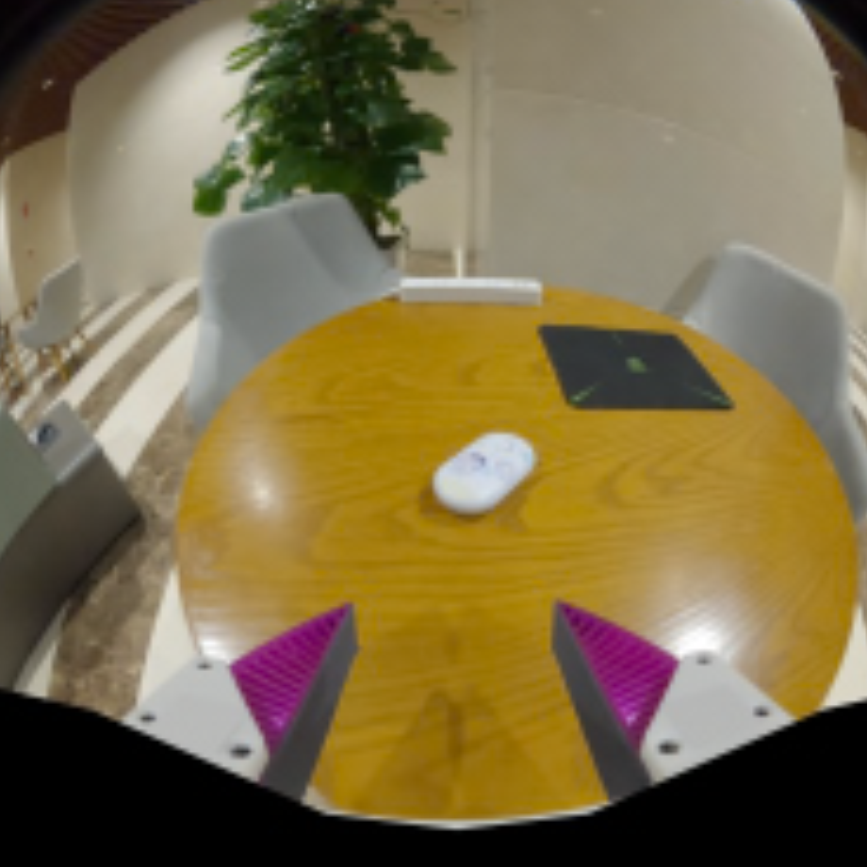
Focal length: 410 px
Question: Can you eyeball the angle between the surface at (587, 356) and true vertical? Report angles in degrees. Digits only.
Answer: 89

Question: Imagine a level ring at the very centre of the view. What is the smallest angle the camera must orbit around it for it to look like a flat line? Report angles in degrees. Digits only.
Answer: 41

